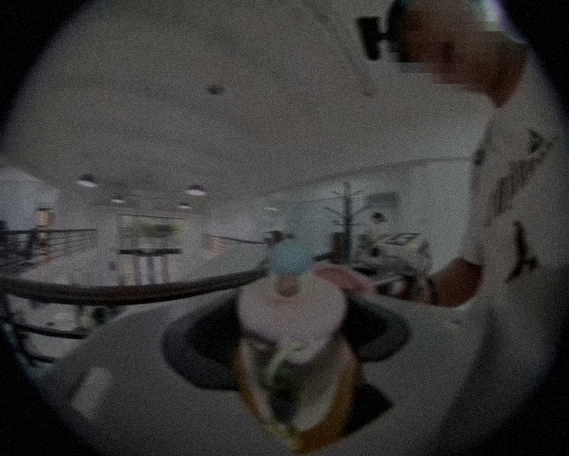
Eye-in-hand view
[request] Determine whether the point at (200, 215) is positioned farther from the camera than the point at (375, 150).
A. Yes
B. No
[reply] A
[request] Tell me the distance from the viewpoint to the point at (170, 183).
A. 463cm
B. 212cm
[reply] A
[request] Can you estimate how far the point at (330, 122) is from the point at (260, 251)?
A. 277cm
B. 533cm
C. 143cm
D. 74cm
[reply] A
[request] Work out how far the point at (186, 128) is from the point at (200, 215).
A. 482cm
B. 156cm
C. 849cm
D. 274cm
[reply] A
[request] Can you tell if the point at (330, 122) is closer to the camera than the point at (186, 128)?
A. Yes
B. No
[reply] A
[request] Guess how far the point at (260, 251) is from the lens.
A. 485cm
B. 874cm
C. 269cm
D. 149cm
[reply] C
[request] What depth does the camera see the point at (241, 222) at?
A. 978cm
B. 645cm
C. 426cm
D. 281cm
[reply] C
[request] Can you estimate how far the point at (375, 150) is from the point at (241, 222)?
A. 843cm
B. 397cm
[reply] B
